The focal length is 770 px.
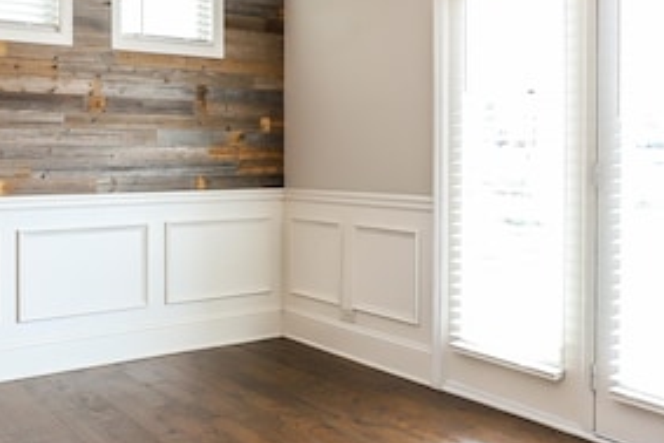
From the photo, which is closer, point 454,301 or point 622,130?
point 622,130

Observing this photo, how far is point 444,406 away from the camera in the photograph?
3.89 metres

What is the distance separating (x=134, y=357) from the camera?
180 inches

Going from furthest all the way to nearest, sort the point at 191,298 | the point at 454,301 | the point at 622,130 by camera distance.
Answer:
the point at 191,298, the point at 454,301, the point at 622,130

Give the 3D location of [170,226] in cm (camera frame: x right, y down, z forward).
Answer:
(-100, 2, 468)

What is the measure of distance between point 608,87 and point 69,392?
2951 mm

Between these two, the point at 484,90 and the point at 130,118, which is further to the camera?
the point at 130,118

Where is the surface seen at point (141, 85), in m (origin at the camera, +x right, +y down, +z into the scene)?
(-1.15, -0.82, 4.50)

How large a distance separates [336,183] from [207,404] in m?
1.58

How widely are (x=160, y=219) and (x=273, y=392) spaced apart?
1.30 meters

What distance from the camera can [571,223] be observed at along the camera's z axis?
3.43 meters

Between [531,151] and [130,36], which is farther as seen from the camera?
[130,36]

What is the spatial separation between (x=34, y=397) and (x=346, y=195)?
2.04m

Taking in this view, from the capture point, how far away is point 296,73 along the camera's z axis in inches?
197

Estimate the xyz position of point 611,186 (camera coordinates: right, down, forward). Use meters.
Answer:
(1.14, -0.16, 3.28)

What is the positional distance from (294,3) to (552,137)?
7.18 feet

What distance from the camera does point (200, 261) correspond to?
483cm

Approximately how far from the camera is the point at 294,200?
16.7 feet

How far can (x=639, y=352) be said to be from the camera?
3.22 m

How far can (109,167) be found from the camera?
443cm

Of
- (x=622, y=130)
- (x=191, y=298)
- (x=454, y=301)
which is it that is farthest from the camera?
(x=191, y=298)

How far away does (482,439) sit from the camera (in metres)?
3.47

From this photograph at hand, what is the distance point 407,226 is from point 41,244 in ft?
6.64
